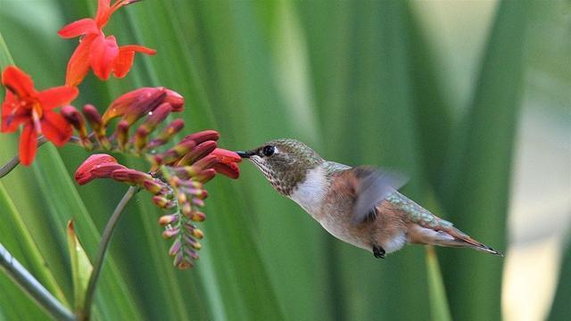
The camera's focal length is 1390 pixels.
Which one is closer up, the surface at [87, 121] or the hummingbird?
It looks like the surface at [87, 121] is nearer.

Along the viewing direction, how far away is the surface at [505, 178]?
That's 0.535 m.

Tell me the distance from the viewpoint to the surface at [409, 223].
Approximately 0.439 m.

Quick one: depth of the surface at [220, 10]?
0.540 m or so.

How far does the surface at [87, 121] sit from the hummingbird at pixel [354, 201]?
Roughly 0.114 m.

